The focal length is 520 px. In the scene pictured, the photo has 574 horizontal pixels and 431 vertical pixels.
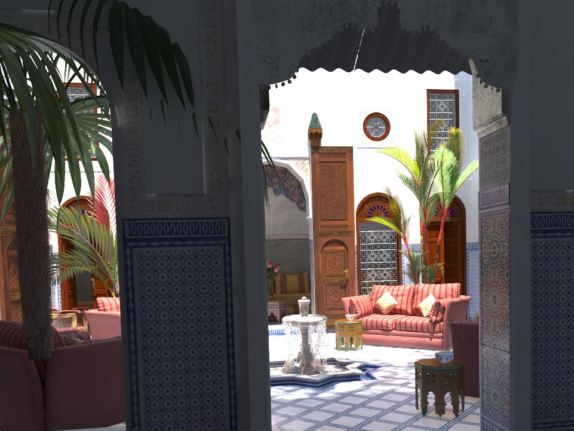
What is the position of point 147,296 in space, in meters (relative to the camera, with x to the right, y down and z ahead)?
(-0.63, 0.36, 2.33)

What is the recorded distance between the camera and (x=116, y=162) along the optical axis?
231 centimetres

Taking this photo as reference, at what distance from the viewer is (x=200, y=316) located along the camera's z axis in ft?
7.73

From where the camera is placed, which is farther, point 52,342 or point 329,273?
point 329,273

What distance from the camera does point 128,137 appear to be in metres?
2.39

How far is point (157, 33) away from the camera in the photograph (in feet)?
7.92

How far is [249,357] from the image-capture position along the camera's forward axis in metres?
2.09

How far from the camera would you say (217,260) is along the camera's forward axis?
2.39 metres

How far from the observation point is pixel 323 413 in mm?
3232

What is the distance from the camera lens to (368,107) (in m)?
7.41

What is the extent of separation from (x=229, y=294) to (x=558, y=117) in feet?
6.02

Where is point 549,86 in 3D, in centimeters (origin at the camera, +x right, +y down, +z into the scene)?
(129, -62, 267)

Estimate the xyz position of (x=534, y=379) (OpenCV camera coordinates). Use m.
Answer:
(1.25, 0.82, 2.53)

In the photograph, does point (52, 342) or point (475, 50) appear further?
point (52, 342)

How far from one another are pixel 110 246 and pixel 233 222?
3.67 meters

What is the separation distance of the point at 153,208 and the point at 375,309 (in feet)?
14.5

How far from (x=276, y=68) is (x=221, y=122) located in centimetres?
39

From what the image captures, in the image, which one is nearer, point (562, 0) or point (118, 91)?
point (118, 91)

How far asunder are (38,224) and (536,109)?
253 cm

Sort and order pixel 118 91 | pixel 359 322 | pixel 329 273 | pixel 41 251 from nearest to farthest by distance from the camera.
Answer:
1. pixel 118 91
2. pixel 41 251
3. pixel 359 322
4. pixel 329 273

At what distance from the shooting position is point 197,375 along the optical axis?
233 cm

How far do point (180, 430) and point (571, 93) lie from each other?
98.1 inches

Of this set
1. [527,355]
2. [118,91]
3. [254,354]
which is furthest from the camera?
[118,91]
